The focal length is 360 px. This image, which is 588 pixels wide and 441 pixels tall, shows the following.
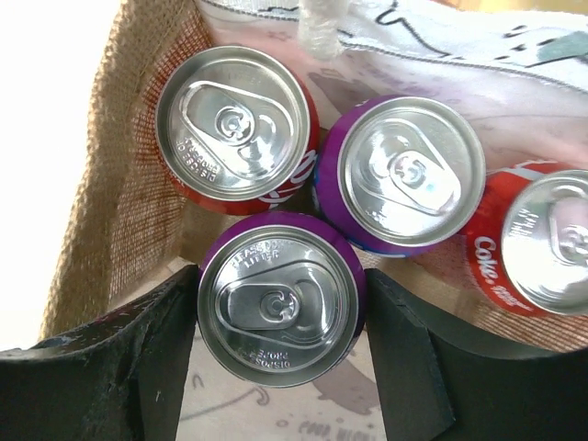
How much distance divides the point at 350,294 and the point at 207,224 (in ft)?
0.460

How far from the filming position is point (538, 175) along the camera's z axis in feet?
0.438

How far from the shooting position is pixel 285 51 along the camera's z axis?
0.130 metres

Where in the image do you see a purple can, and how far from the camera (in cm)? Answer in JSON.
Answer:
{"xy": [280, 298], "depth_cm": 11.8}

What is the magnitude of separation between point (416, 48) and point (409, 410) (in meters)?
0.101

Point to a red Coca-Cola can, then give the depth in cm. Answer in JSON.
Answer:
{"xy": [234, 124], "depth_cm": 12.2}

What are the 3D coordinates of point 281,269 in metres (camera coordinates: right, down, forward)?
(-0.004, 0.015, 0.119)

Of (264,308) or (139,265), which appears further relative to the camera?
(139,265)

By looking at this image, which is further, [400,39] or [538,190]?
[538,190]

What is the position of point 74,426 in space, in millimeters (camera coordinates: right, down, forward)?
(-37, 34, 60)

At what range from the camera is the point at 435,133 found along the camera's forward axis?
0.424 ft

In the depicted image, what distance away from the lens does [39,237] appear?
0.784 feet

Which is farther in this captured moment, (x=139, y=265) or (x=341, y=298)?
(x=139, y=265)

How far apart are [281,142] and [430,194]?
56 millimetres

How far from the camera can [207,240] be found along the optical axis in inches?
9.27

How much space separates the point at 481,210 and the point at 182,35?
0.417ft

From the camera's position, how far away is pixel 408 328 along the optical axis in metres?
0.091

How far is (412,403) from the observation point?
0.290 ft

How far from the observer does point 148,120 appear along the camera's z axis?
122 mm

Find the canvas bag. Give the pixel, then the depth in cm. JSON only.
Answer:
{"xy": [139, 184], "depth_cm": 12.9}
